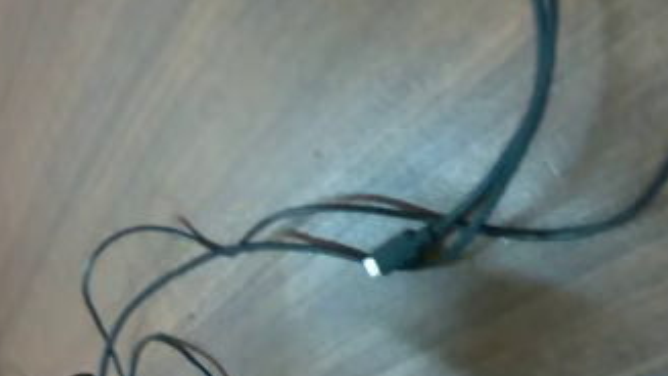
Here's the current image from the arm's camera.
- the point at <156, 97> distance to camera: 43.1 centimeters
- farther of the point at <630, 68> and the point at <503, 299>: the point at <503, 299>
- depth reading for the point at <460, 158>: 26.0 centimeters
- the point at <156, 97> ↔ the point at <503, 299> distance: 26.9 centimeters
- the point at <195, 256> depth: 41.9 centimeters
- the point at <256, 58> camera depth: 35.2 centimeters
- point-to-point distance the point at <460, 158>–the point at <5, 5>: 49.5 centimeters
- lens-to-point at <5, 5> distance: 60.3 centimeters
